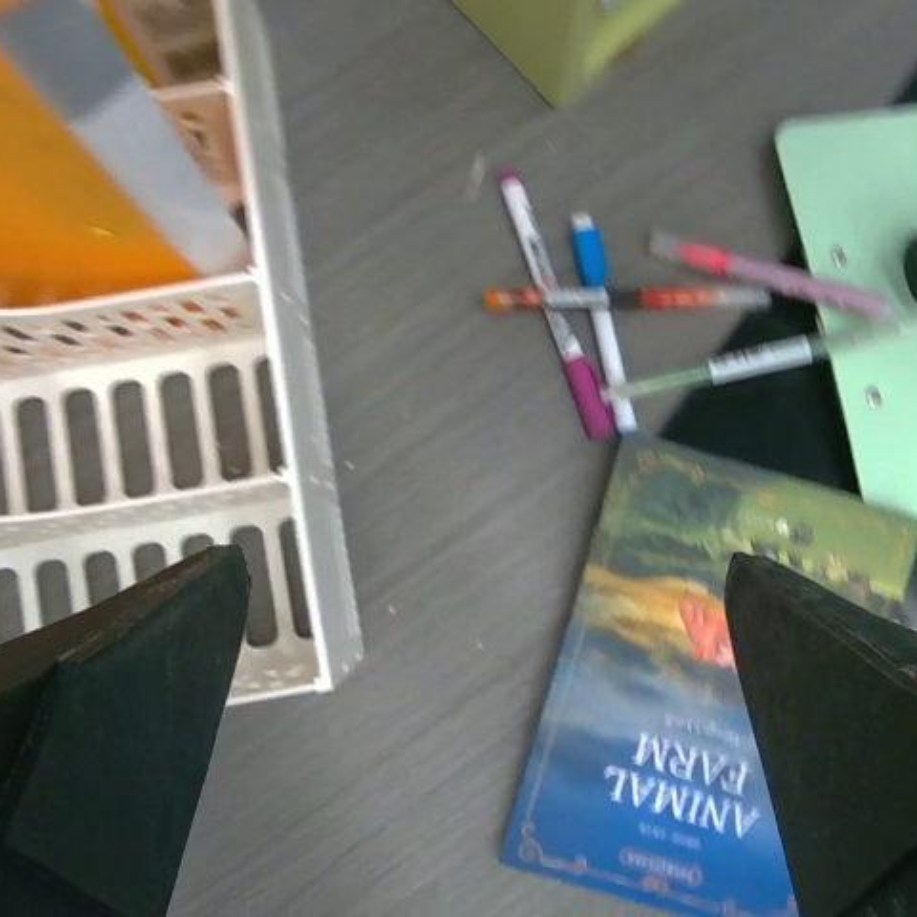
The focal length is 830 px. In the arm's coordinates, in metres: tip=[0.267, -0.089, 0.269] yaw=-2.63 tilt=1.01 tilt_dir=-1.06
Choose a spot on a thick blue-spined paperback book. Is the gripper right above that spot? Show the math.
Thick blue-spined paperback book: pixel (646, 826)
Going straight down, the gripper lands at: (484, 569)
Gap right in the image ≈ 0.076 m
Gap up in the image ≈ -0.118 m
Image right, in the arm's axes = (cos(yaw), sin(yaw)) = (cos(-2.63), sin(-2.63)) = (-0.872, -0.490)
Image up, in the arm's axes = (-sin(yaw), cos(yaw)) = (0.490, -0.872)
Move = gap right × image right + gap up × image up = 0.076 × (-0.872, -0.490) + (-0.118) × (0.490, -0.872) = (-0.124, 0.066) m
New position = tip + move = (0.267, -0.089) + (-0.124, 0.066) = (0.143, -0.023) m
Length of the move = √((-0.124)² + 0.066²) = 0.140 m
Lined up (within 0.02 m)? 0.140 ≥ 0.02, so no
